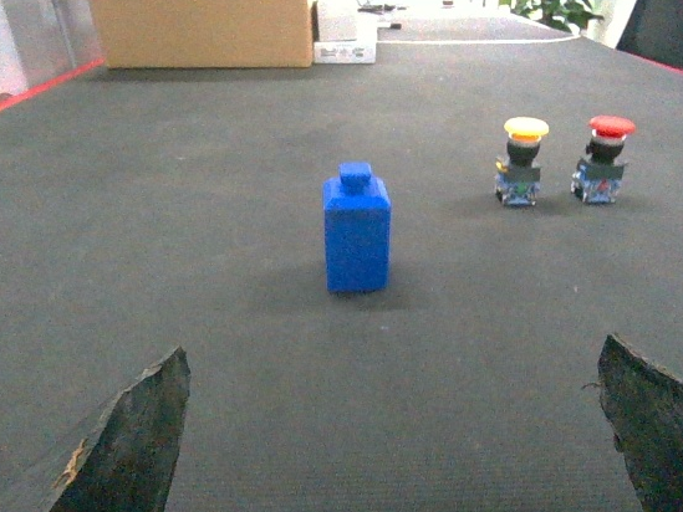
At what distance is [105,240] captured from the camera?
1.478 ft

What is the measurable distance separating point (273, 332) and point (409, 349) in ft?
0.302

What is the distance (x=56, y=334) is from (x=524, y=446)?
0.304 metres

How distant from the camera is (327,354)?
1.059 feet

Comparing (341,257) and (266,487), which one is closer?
(266,487)

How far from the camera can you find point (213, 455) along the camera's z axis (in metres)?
0.263

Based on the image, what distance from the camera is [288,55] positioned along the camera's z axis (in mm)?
1073

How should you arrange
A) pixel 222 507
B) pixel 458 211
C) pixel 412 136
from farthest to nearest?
pixel 412 136
pixel 458 211
pixel 222 507

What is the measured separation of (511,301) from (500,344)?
1.94 inches

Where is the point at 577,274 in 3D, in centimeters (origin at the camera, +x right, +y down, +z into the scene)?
(18.5, 1.4, 39.1)

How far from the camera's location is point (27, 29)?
982 mm

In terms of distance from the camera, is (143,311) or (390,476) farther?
(143,311)

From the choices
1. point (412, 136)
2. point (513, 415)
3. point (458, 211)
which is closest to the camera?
point (513, 415)

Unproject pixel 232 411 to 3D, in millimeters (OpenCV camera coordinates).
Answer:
(-62, 89, 286)

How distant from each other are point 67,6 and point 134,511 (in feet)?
4.365

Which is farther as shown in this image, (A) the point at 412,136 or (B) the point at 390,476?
(A) the point at 412,136

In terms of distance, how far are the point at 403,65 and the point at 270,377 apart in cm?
95.7

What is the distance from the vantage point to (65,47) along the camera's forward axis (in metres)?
1.102

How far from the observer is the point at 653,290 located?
14.60 inches

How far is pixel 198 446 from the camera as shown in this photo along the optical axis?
0.268m

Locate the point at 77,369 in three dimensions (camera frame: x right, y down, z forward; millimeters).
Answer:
(-164, 71, 315)

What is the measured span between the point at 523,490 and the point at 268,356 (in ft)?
0.540

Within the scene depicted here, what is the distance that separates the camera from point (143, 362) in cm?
31.9
